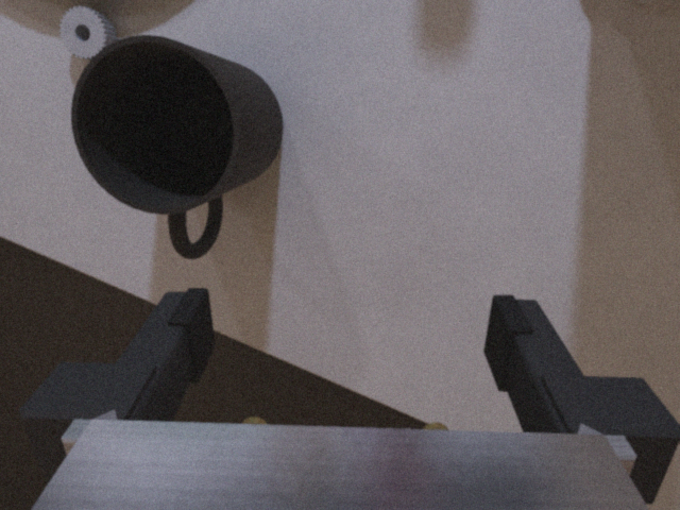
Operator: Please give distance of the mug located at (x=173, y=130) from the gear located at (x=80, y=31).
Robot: Approximately 0.085 metres.
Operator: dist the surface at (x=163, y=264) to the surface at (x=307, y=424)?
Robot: Approximately 1.043 metres.
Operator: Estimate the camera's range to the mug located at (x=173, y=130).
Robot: Approximately 0.345 metres.
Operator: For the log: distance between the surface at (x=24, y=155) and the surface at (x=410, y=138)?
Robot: Approximately 0.286 metres.
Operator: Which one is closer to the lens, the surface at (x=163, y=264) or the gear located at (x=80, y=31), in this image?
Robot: The gear located at (x=80, y=31).
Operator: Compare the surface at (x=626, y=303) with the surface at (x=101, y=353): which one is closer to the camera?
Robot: The surface at (x=626, y=303).
